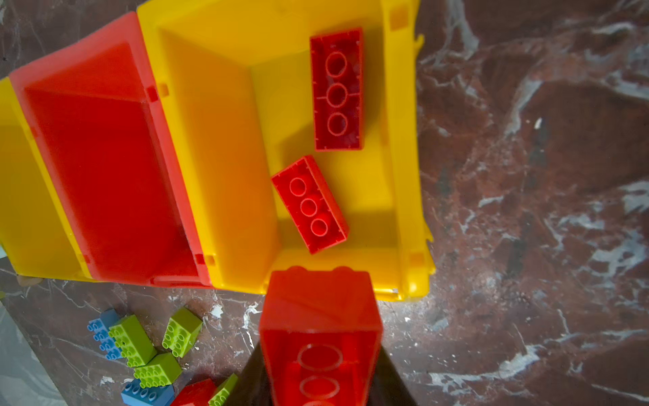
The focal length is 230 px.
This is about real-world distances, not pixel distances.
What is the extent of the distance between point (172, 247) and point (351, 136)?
209 mm

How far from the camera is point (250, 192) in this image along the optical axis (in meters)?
0.165

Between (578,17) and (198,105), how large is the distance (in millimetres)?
205

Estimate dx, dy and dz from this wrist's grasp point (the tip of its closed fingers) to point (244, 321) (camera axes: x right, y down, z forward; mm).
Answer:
(-80, 74, 165)

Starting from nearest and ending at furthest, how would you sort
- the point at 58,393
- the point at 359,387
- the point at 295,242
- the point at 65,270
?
the point at 359,387
the point at 295,242
the point at 65,270
the point at 58,393

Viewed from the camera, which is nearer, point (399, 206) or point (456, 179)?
point (399, 206)

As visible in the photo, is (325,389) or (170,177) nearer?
(325,389)

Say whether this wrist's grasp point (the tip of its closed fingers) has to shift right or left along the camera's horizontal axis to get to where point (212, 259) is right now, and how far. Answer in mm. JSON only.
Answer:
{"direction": "left", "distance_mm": 60}

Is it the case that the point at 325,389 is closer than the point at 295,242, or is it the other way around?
the point at 325,389

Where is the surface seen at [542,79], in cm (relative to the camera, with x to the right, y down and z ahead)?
(13.0, -6.7, 13.1)

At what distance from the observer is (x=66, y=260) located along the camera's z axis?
9.69 inches

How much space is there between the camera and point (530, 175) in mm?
144

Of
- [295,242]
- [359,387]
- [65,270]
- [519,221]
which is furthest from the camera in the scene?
[65,270]

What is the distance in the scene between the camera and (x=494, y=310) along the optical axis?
17.3 centimetres

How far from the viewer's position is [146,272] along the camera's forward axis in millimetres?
209

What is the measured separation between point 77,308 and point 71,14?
39.1 centimetres

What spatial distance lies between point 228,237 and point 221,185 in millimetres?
30

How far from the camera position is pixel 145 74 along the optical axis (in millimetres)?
116

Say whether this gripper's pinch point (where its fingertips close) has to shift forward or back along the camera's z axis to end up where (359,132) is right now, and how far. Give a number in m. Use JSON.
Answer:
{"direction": "forward", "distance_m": 0.049}

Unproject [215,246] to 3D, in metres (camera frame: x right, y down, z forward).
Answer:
(-0.058, 0.023, 0.132)

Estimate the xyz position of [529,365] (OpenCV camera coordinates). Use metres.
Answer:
(0.165, 0.116, 0.176)

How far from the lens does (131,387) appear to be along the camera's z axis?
1.105 feet

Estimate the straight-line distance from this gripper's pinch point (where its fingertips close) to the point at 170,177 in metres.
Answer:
0.110

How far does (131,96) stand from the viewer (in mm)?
195

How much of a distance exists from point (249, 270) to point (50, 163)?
0.504 ft

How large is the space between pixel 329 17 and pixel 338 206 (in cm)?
11.0

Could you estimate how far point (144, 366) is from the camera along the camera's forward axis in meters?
0.318
